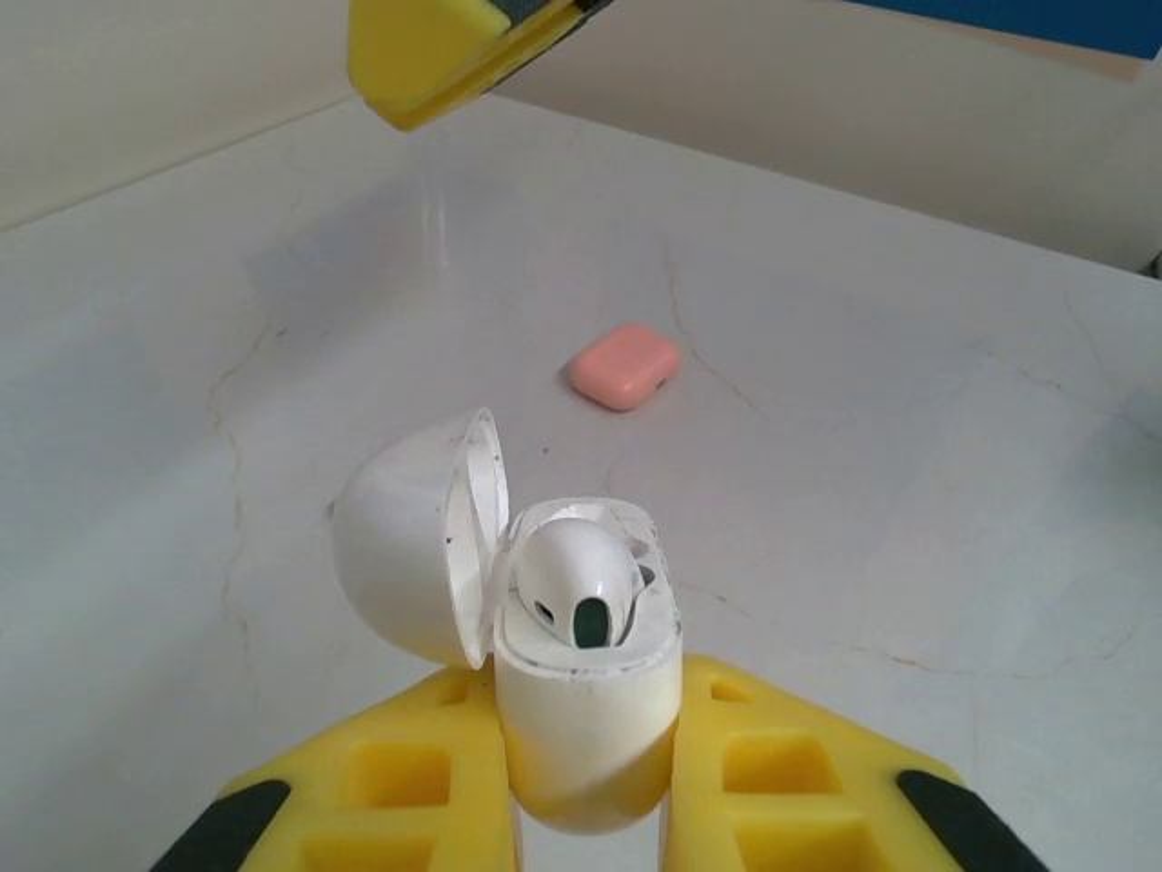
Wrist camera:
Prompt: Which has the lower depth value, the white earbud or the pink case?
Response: white earbud

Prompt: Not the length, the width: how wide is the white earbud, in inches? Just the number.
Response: 0.5

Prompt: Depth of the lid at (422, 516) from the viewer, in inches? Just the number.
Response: 2.8

